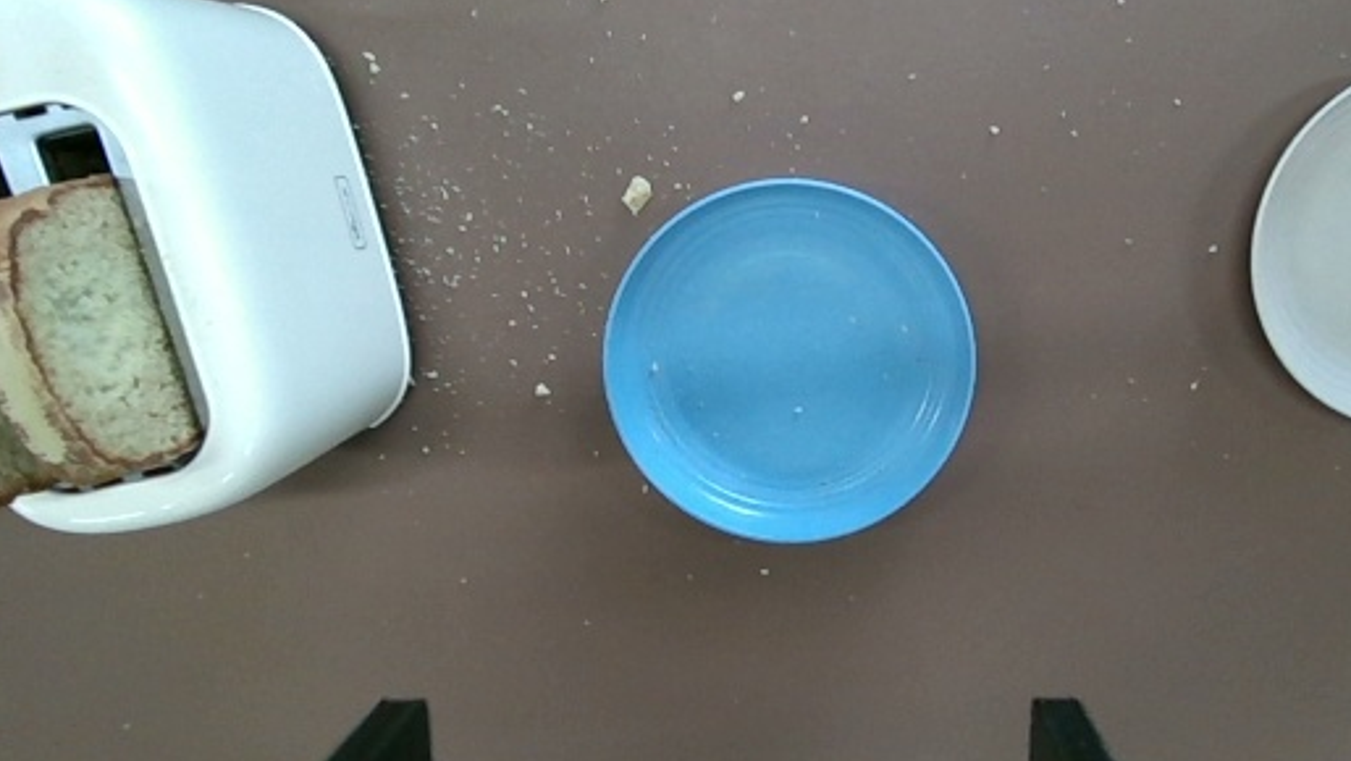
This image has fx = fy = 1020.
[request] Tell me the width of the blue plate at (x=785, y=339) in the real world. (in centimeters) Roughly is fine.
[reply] Close to 20 cm.
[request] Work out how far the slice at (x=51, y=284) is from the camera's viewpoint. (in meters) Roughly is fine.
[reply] Somewhere near 0.37 m.
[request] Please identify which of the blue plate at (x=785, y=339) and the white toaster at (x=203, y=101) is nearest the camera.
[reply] The white toaster, I think.
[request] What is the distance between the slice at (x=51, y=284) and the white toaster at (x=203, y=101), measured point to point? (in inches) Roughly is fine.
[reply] Estimated: 4 in.
